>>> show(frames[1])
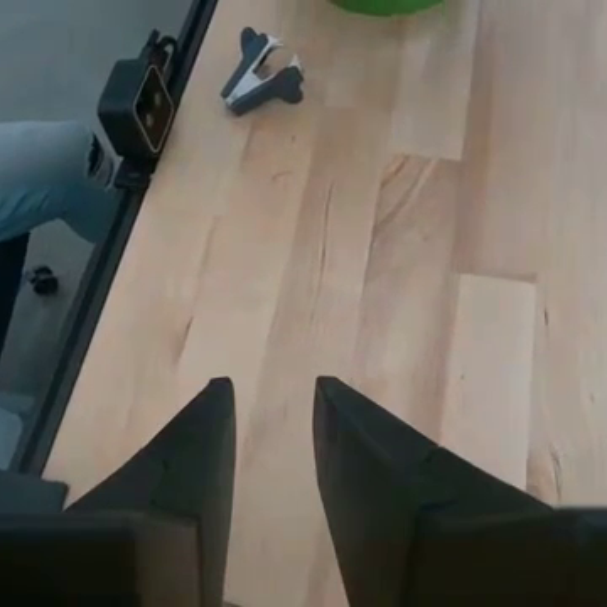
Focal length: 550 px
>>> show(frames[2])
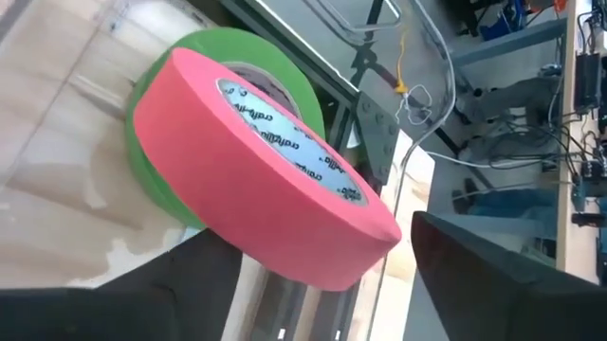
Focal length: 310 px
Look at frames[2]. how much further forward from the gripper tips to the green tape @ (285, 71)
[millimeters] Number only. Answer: 111
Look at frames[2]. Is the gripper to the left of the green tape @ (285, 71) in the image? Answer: no
